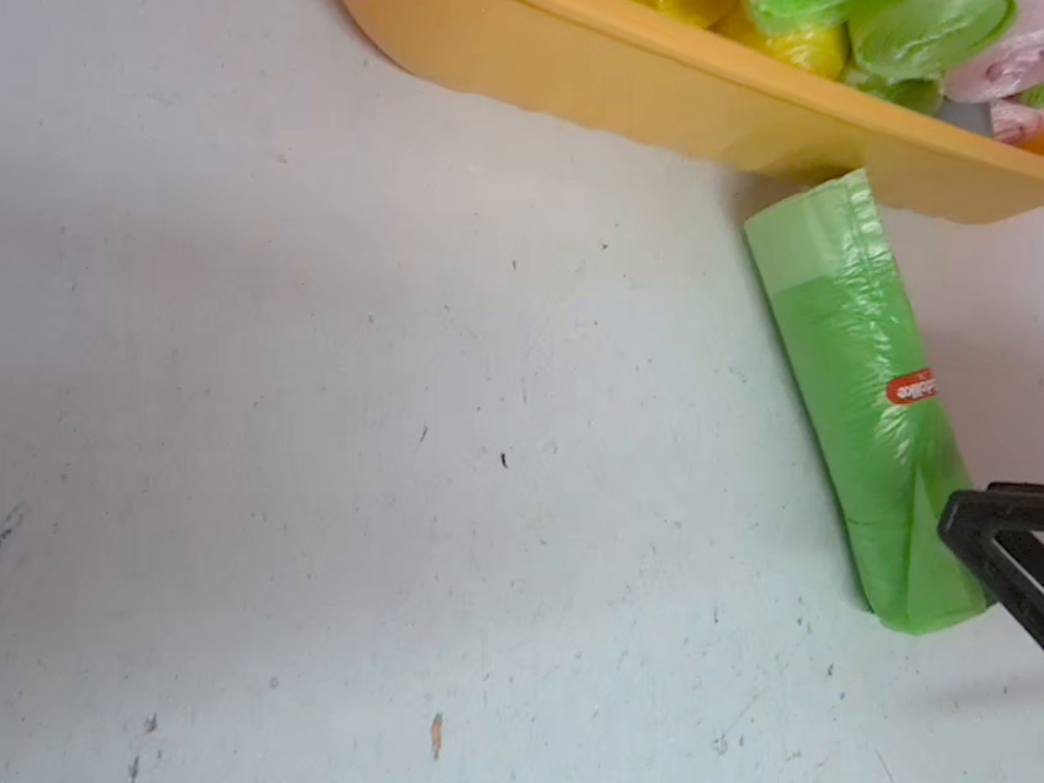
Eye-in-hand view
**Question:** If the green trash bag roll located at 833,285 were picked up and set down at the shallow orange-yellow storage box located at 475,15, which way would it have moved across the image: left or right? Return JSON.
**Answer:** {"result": "left"}

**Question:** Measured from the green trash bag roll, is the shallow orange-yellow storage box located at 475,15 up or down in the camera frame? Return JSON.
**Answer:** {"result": "up"}

